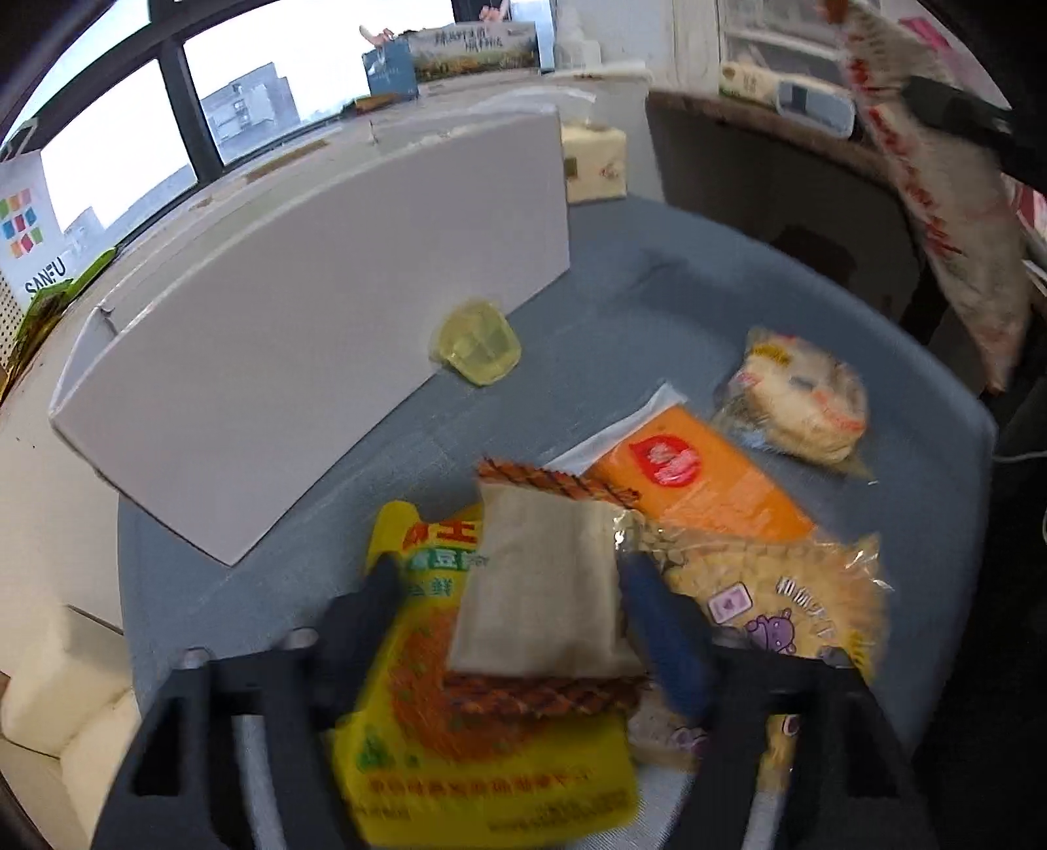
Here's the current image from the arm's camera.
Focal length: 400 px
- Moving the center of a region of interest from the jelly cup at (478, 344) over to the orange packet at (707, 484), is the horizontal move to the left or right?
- right
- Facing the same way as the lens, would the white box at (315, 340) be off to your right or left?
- left
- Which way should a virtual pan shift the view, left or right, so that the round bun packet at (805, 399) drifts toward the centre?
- right
